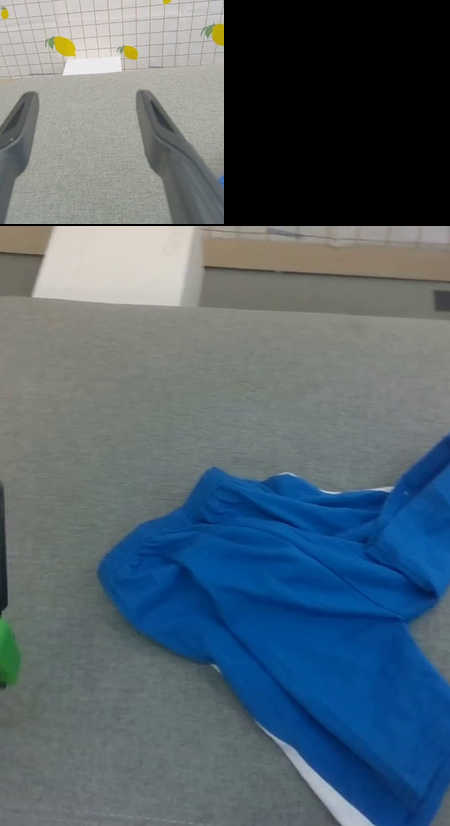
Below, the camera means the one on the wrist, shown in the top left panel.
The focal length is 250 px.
> Check which of the point at (135, 210) and the point at (196, 60) is farther from the camera. Reply in plain English.
Between the point at (135, 210) and the point at (196, 60), the one lying at greater depth is the point at (196, 60).
> hey which is further back, the point at (27, 213) or the point at (56, 50)
Reply in plain English.
For the point at (27, 213) versus the point at (56, 50), the deeper object is the point at (56, 50).
> Find the distance between the point at (73, 68) and the camera. Reply in plain English.
From the lens, the point at (73, 68) is about 91.4 centimetres away.
> Where along the depth axis is the point at (196, 33), counting from the camera? Reply in plain English.
The camera sees the point at (196, 33) at a depth of 91.5 centimetres.
> Estimate the camera's range to the point at (132, 44). Reply in plain English.
Relative to the camera, the point at (132, 44) sits at a depth of 93.3 centimetres.
> Estimate the distance that separates the point at (135, 210) and the point at (56, 50). Reply in plain English.
A string stretched from the point at (135, 210) to the point at (56, 50) would measure 79.2 centimetres.
